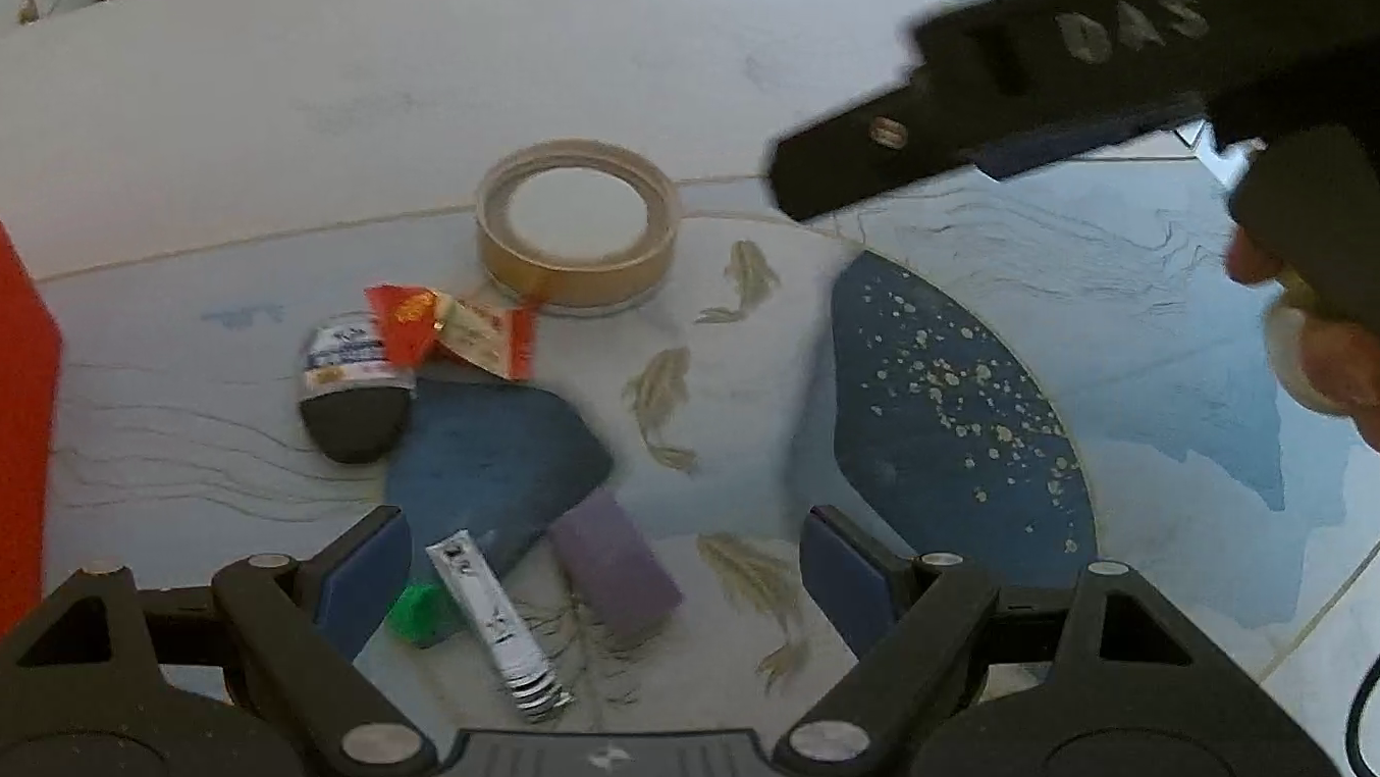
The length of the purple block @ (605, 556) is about 40mm.
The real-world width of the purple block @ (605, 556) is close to 23mm.
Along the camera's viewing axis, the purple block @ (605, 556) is 203mm out.
